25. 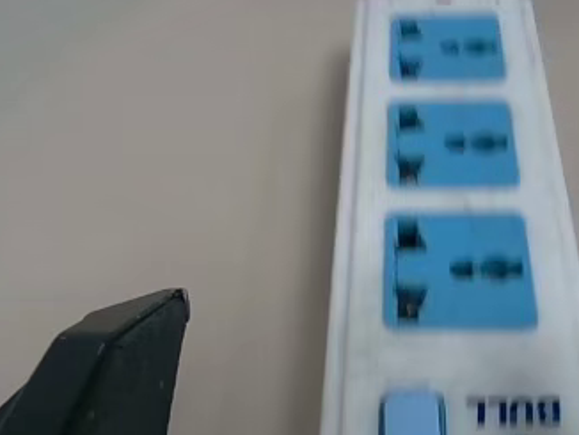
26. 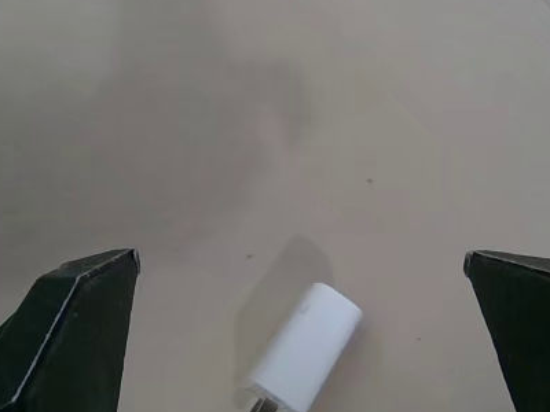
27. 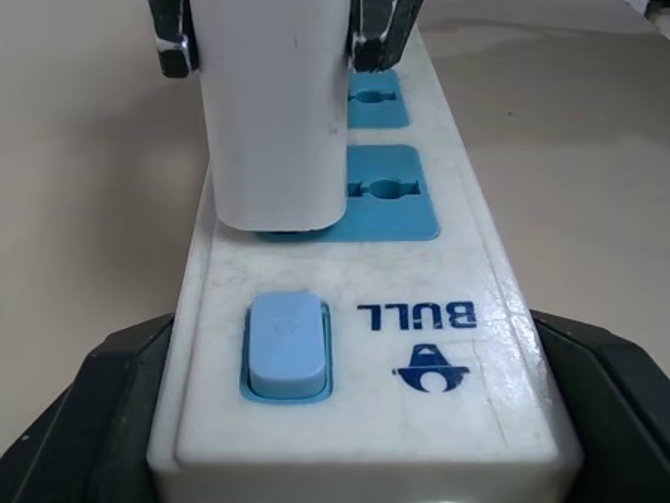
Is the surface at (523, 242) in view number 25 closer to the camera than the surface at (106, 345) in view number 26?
No
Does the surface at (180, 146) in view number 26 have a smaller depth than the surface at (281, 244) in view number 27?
No
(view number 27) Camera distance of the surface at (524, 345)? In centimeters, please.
About 8.8 centimetres
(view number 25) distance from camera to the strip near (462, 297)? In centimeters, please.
About 14.2 centimetres
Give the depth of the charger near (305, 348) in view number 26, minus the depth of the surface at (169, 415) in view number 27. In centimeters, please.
10.6 centimetres
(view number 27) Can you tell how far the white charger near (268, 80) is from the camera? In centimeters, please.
About 8.4 centimetres
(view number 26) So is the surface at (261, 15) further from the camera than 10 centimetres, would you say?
Yes
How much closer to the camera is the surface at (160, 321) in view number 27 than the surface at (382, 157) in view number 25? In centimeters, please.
7.9 centimetres
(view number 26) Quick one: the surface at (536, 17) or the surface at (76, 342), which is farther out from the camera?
The surface at (536, 17)
